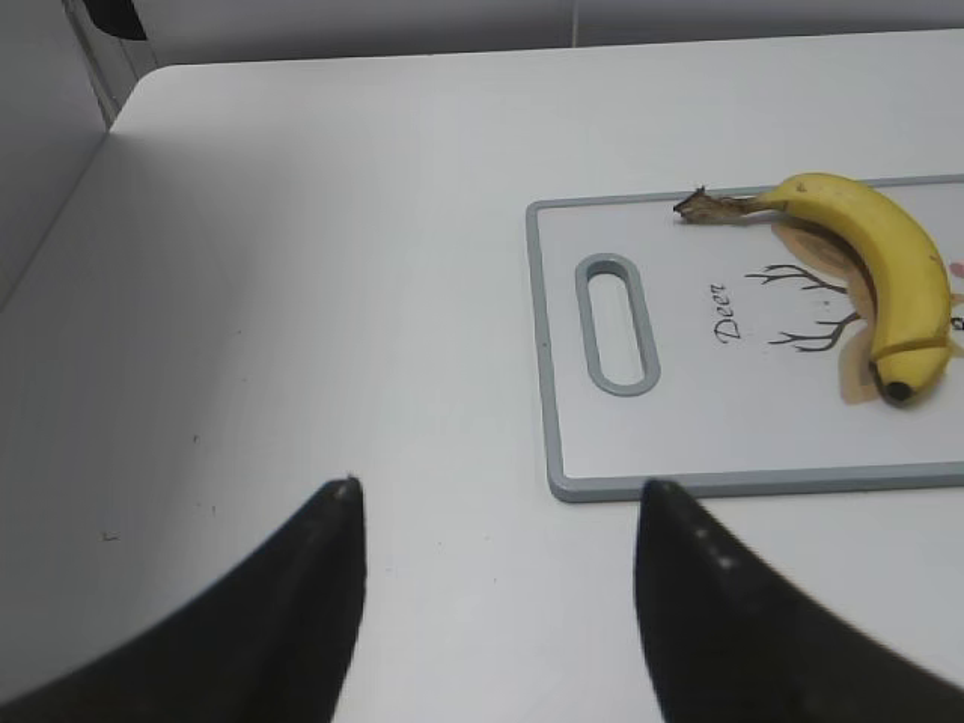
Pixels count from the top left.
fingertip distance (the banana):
39 centimetres
